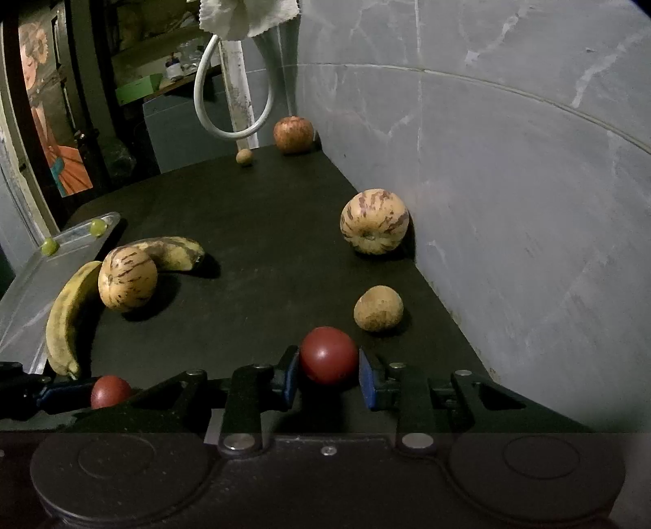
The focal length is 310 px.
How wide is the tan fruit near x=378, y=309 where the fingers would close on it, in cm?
I'd say 3.0 cm.
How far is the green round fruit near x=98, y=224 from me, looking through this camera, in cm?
I'd say 32.7 cm.
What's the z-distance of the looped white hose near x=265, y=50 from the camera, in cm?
The camera is 57.2 cm from the looped white hose near x=265, y=50.
